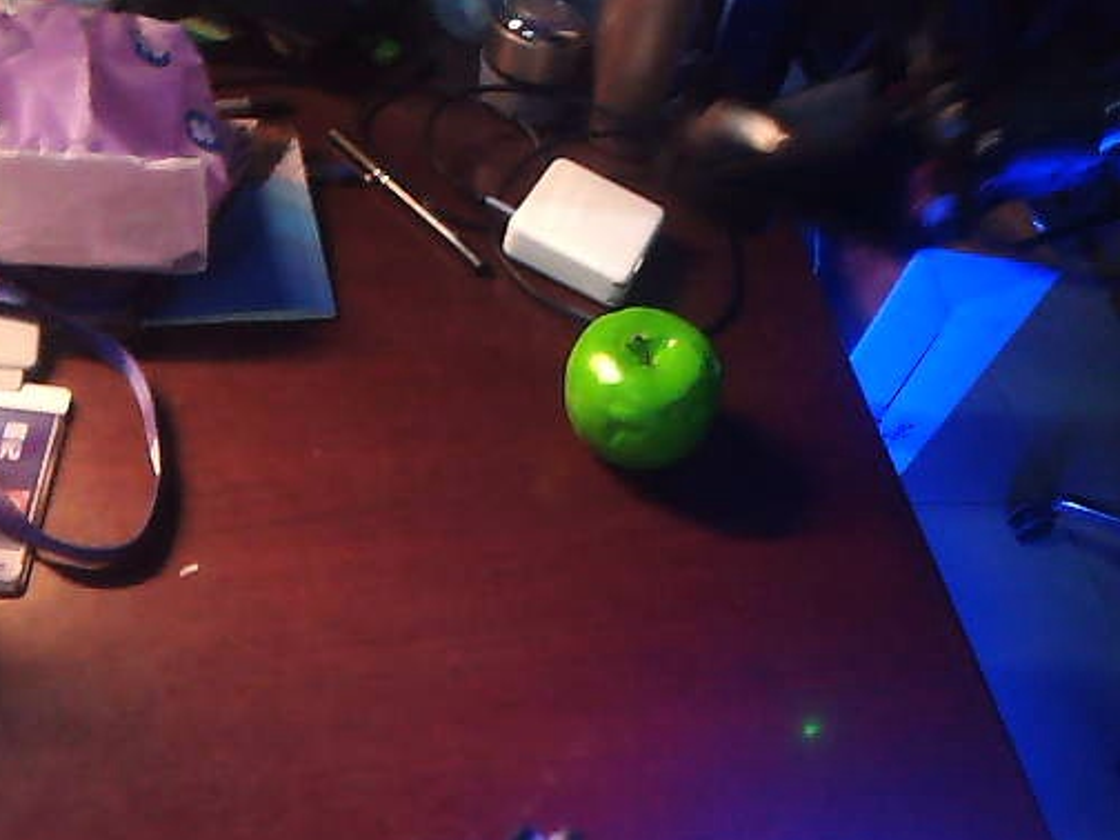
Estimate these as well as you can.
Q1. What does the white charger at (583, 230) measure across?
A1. The true width of the white charger at (583, 230) is 79mm.

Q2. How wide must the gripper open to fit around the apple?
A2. The real width of the apple is roughly 78mm.

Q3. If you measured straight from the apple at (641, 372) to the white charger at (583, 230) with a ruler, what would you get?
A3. The 3D distance between the apple at (641, 372) and the white charger at (583, 230) comes to 149mm.

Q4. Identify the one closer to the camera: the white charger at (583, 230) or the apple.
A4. Looking at the white charger at (583, 230) and the apple, what sits nearer the lens is the apple.

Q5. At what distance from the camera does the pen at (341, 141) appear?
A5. The distance from the camera to the pen at (341, 141) is 629mm.

